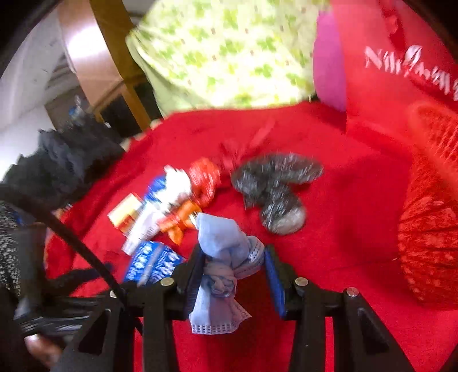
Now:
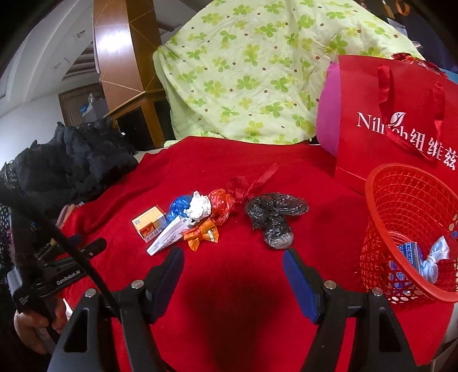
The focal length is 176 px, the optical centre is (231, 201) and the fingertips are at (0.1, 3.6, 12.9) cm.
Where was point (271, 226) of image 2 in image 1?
[270, 202]
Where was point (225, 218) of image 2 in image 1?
[210, 197]
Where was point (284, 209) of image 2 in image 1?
[287, 175]
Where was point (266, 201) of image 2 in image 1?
[260, 166]
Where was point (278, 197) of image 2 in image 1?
[277, 159]
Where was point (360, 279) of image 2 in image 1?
[399, 260]
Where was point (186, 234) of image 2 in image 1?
[162, 224]
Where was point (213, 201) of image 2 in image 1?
[193, 176]
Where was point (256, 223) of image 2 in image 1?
[248, 199]
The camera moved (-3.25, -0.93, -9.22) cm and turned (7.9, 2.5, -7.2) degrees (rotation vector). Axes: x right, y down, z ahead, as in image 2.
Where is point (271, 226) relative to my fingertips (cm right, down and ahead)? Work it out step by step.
Same point in image 1: (270, 202)
Lens distortion: small
Corrected for the turn = (270, 202) rotated by (-7.9, -2.5, 7.2) degrees = (260, 231)
Shift in x = 260 - 271 = -11 px
Pixels from centre = 260 - 231 = 29 px
Depth = (focal length * move right - pixels from centre * move ahead) / shift = (176 * (-3.25) - 29 * (-9.22)) / (-11) = (-572 - (-267.38)) / (-11) = -304.62 / (-11) = 27.7 cm
Right of the camera = (x - centre x) * depth / focal length = (271 - 231) * 27.7 / 176 = 6.3 cm
Down from the camera = (y - centre y) * depth / focal length = (226 - 201) * 27.7 / 176 = 3.9 cm
Offset = (right, down, depth) - fingertips = (6.3, 3.9, 27.7) - (0.1, 3.6, 12.9) = (6.2, 0.3, 14.8) cm
Between the fingers? no
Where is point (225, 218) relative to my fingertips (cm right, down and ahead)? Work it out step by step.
Same point in image 1: (210, 197)
Lens distortion: small
Corrected for the turn = (210, 197) rotated by (-7.9, -2.5, 7.2) degrees = (201, 218)
Shift in x = 201 - 225 = -24 px
Pixels from centre = 201 - 231 = -30 px
Depth = (focal length * move right - pixels from centre * move ahead) / shift = (176 * (-3.25) - (-30) * (-9.22)) / (-24) = (-572 - 276.6) / (-24) = -848.6 / (-24) = 35.4 cm
Right of the camera = (x - centre x) * depth / focal length = (225 - 231) * 35.4 / 176 = -1.2 cm
Down from the camera = (y - centre y) * depth / focal length = (218 - 201) * 35.4 / 176 = 3.4 cm
Offset = (right, down, depth) - fingertips = (-1.2, 3.4, 35.4) - (0.1, 3.6, 12.9) = (-1.3, -0.2, 22.5) cm
Between the fingers? no
